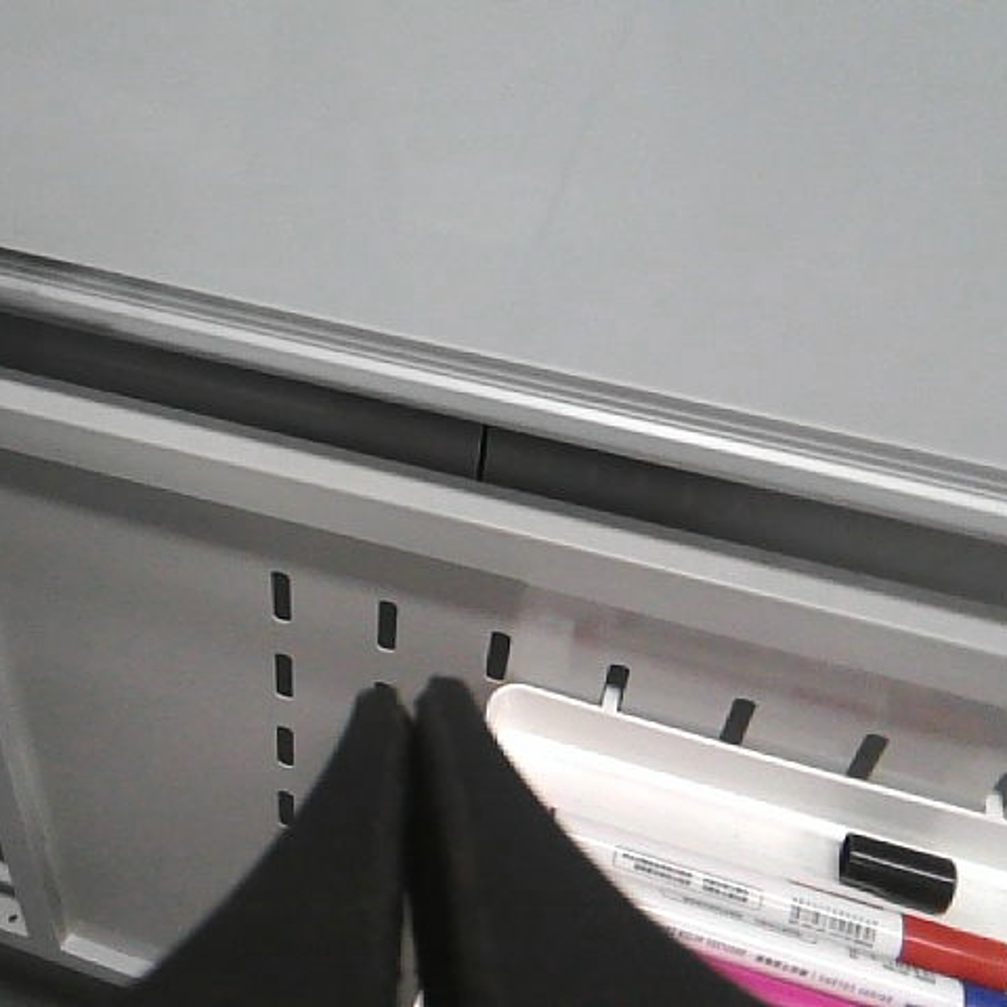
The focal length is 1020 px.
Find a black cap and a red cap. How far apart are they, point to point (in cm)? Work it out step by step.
Black cap: at (896, 865), depth ~ 32.0 cm
Red cap: at (949, 951), depth ~ 30.1 cm
Difference in the image plane ~ 1.9 cm
Depth difference = 32.0 - 30.1 = 1.9 cm
Total distance = sqrt(difference in the image plane**2 + depth difference**2) = sqrt(1.9**2 + 1.9**2) = 2.7 cm
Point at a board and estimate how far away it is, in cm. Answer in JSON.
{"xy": [582, 189], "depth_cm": 24.4}
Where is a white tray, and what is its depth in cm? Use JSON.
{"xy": [729, 806], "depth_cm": 34.0}
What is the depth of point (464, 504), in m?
0.309
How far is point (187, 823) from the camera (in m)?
0.474
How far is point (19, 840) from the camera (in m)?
0.512
